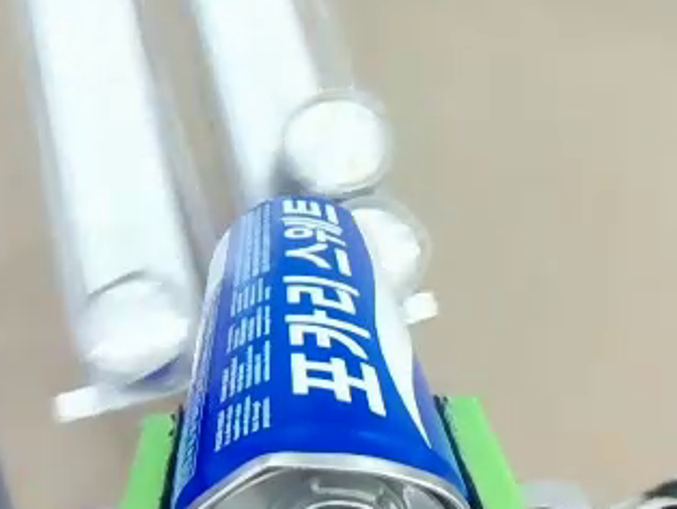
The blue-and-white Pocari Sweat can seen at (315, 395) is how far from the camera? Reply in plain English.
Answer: About 11.4 cm.
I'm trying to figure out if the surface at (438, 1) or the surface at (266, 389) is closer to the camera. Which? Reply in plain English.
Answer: I'd say the surface at (266, 389).
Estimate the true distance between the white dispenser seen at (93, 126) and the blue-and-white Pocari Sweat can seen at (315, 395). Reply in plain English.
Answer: It's about 44.4 cm.
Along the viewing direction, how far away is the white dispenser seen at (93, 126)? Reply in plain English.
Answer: I'd estimate 51.2 cm.
